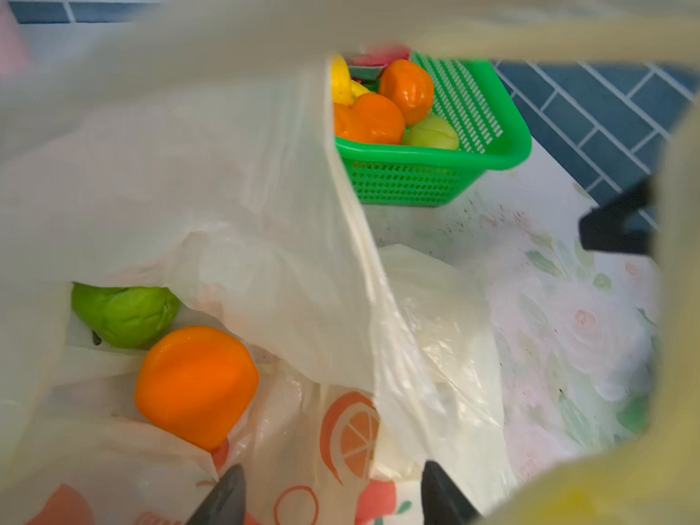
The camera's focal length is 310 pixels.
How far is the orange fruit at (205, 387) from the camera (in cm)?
19.6
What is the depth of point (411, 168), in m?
0.30
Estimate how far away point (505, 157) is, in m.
0.30
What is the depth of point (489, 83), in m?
0.36
